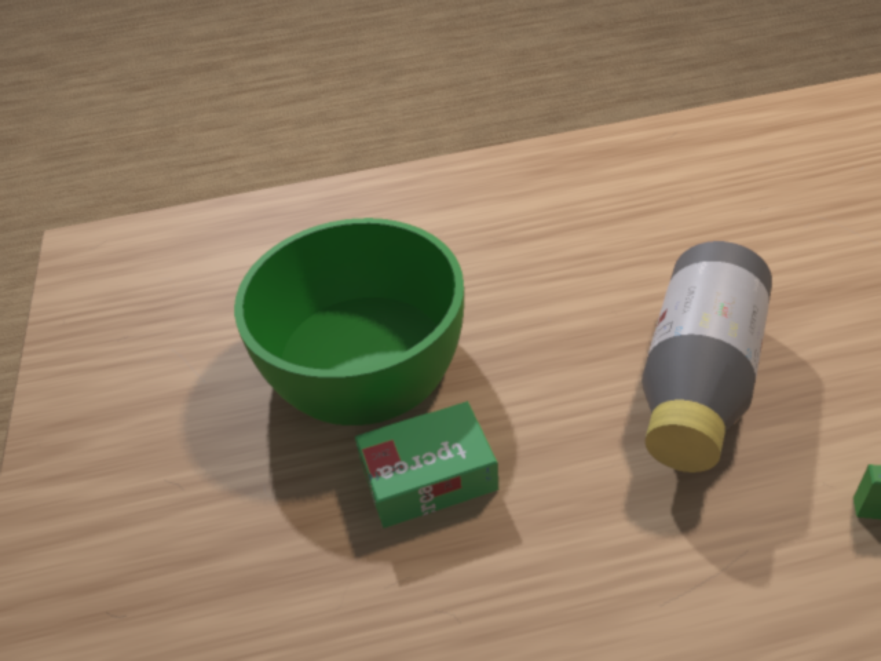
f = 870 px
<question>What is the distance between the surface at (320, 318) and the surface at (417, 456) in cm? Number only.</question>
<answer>11.7</answer>
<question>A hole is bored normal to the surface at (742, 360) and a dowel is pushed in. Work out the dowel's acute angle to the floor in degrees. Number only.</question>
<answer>46</answer>
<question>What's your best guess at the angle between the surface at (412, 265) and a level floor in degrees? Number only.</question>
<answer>79</answer>
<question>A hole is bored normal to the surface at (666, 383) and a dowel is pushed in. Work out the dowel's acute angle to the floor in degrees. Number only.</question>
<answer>42</answer>
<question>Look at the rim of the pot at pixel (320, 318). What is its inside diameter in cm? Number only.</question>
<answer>9.8</answer>
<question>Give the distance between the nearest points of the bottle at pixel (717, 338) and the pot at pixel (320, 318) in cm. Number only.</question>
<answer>8.4</answer>
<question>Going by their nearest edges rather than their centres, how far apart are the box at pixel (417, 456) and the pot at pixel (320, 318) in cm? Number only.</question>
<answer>1.1</answer>
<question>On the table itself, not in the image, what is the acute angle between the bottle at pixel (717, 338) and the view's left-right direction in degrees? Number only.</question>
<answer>69</answer>
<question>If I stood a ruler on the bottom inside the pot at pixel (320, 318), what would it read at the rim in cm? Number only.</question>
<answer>4.3</answer>
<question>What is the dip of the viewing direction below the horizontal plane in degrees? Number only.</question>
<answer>45</answer>
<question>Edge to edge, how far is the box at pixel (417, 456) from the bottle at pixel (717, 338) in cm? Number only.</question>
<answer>6.1</answer>
